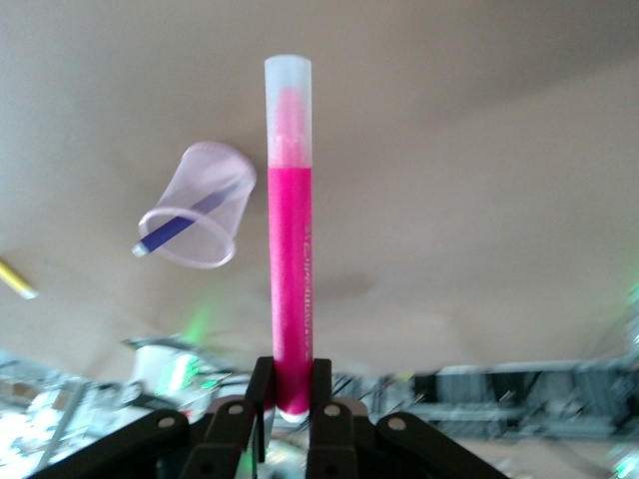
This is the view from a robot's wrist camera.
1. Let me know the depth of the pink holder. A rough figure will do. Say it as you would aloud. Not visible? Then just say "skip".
Fourteen inches.
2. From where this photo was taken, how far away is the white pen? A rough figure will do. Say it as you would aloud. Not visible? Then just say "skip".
skip
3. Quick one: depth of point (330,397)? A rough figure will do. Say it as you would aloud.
Five inches.
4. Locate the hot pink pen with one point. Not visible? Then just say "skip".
(290,249)
